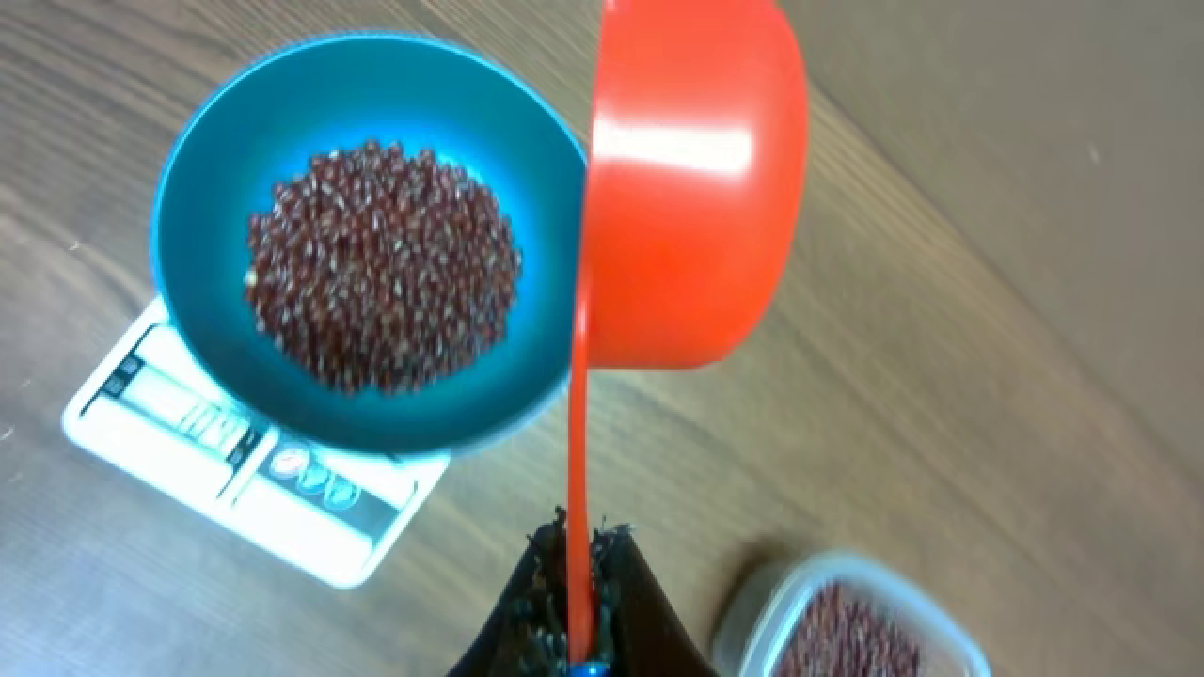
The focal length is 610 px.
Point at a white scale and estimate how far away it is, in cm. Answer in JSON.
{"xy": [320, 504], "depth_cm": 29.1}
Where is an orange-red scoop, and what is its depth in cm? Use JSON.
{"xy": [700, 91], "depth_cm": 9.1}
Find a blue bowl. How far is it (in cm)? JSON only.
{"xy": [358, 87], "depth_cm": 25.4}
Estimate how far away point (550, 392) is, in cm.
24.4
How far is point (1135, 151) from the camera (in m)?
0.552
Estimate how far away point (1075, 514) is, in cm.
49.0
